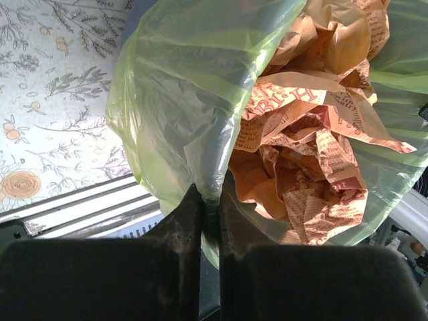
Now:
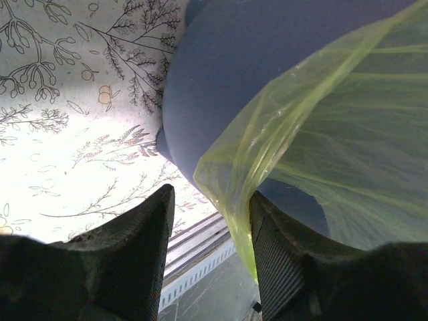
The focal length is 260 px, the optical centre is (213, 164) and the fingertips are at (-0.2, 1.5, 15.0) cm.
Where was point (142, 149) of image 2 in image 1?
[104, 85]
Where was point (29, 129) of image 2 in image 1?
[14, 67]
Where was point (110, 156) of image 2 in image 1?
[77, 89]
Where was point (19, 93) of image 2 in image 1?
[2, 44]
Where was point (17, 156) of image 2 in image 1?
[11, 84]
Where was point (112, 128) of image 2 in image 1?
[73, 68]
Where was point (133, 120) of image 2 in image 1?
[89, 62]
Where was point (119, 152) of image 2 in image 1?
[84, 86]
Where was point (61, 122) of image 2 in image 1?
[34, 63]
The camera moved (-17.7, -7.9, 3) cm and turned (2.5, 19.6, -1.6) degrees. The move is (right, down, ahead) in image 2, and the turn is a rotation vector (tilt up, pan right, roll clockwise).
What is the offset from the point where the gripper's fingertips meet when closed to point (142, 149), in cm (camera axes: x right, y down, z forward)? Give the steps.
Same point in image 1: (104, 85)
Lens distortion: small
Corrected for the turn = (104, 85) rotated by (-2.5, -19.6, 1.6) degrees = (-18, 75)
Parallax in x = -18 − 142 = -160 px
Pixels from centre = -18 − 213 = -231 px
Depth = (focal length × move right − pixels from centre × move ahead) / parallax = (260 × (-17.7) − (-231) × 3) / (-160) = (-4602 − (-693)) / (-160) = -3909 / (-160) = 24.4 cm
Right of the camera = (x − centre x) × depth / focal length = (142 − 213) × 24.4 / 260 = -6.7 cm
Down from the camera = (y − centre y) × depth / focal length = (149 − 164) × 24.4 / 260 = -1.4 cm
From the fingertips = (right, down, depth) − fingertips = (-6.7, -1.4, 24.4) − (-0.2, 1.5, 15.0) = (-6.5, -2.9, 9.4) cm
Between the fingers? no
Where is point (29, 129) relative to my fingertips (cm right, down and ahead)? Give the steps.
Same point in image 1: (14, 67)
Lens distortion: small
Corrected for the turn = (14, 67) rotated by (-2.5, -19.6, 1.6) degrees = (-175, 30)
Parallax in x = -175 − 29 = -204 px
Pixels from centre = -175 − 213 = -388 px
Depth = (focal length × move right − pixels from centre × move ahead) / parallax = (260 × (-17.7) − (-388) × 3) / (-204) = (-4602 − (-1164)) / (-204) = -3438 / (-204) = 16.9 cm
Right of the camera ≈ -12.2 cm
Down from the camera ≈ -2.3 cm
From the fingertips = (right, down, depth) − fingertips = (-12.2, -2.3, 16.9) − (-0.2, 1.5, 15.0) = (-12.0, -3.8, 1.9) cm
Between the fingers? no
